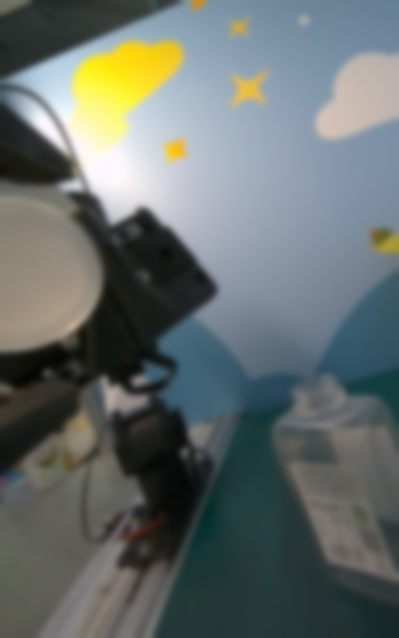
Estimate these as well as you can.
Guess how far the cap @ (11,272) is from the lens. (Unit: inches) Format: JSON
{"estimate_in": 3.5}
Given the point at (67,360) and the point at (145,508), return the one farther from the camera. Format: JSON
{"estimate": "point at (145,508)"}
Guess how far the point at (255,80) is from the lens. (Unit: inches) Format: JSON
{"estimate_in": 30.1}
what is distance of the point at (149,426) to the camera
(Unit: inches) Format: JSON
{"estimate_in": 20.2}
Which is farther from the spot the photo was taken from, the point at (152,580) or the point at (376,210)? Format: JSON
{"estimate": "point at (376,210)"}
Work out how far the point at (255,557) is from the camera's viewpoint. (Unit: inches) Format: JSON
{"estimate_in": 14.6}
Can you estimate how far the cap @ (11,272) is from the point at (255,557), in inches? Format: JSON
{"estimate_in": 15.0}
